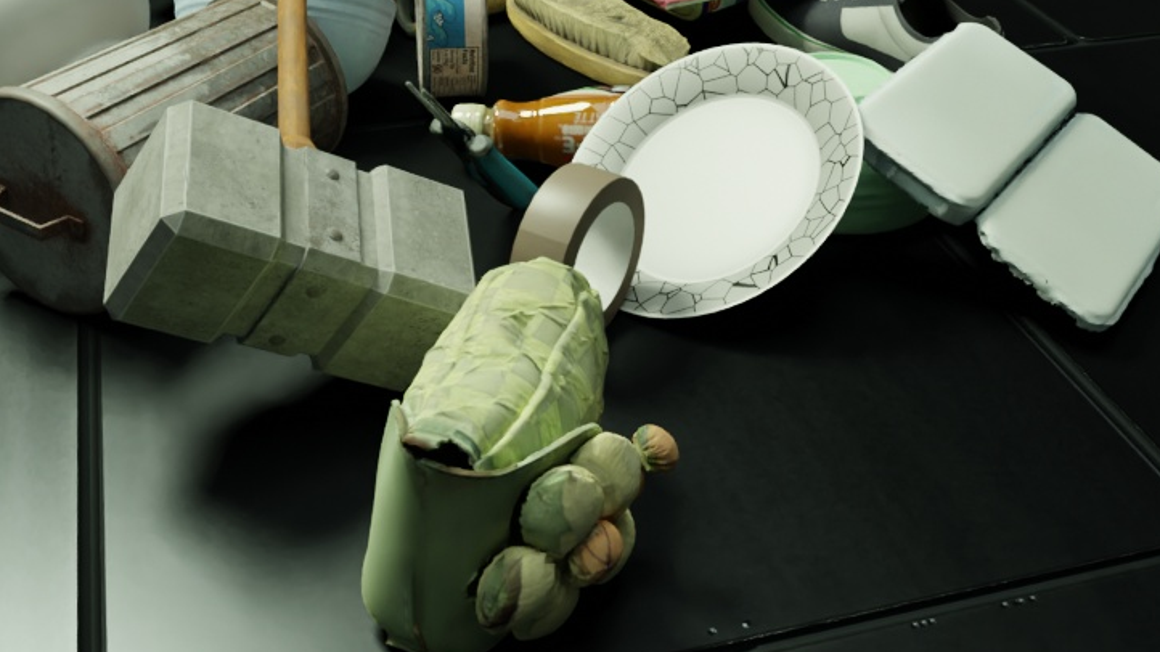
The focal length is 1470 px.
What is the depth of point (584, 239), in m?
0.772
